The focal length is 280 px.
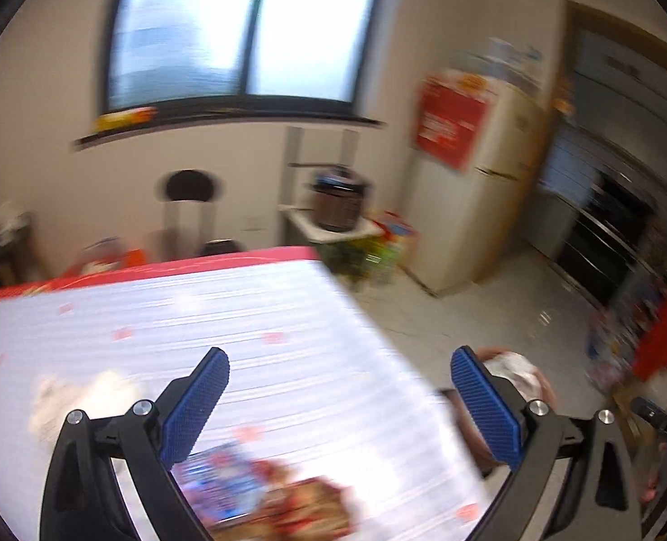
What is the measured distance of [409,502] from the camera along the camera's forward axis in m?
0.227

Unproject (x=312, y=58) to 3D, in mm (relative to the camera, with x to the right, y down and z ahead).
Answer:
(-119, -1124, 1158)

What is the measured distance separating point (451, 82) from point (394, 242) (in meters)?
1.024

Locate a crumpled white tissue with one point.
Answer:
(84,399)

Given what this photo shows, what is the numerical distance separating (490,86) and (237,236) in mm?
1552

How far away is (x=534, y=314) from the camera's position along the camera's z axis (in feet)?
5.717

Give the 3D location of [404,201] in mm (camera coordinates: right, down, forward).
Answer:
(469, -461, 1770)

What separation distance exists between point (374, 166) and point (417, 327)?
0.991 m

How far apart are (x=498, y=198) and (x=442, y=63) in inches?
37.83

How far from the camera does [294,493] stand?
20.7 cm

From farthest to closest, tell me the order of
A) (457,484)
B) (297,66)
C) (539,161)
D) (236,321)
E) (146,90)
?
(539,161)
(297,66)
(146,90)
(236,321)
(457,484)

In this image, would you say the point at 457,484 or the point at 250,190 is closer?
the point at 457,484

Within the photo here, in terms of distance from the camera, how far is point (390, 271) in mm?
1674

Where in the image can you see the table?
(260, 327)

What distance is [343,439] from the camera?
0.981ft

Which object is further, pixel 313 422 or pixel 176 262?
pixel 176 262

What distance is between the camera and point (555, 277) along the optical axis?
231.7 centimetres

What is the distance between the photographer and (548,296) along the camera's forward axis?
1.976 meters

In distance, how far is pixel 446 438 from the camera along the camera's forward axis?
0.277 metres
